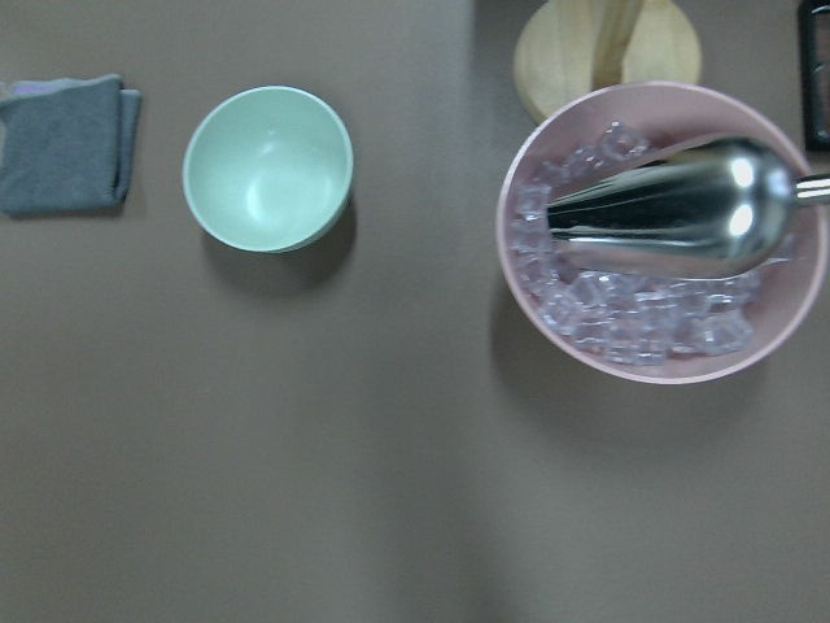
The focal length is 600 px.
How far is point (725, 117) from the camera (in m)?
0.392
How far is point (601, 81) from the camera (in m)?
0.485
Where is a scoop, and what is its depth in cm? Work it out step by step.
Pixel: (704, 207)
Opposite edges: (674, 146), (709, 278)
Apparent span = sqrt((709 - 674)^2 + (278 - 146)^2) = 137 px
Actual span ≈ 8.5 cm
Distance = focal length * actual span / apparent span = 600 * 8.5 / 137 = 37.2 cm
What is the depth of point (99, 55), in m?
0.561
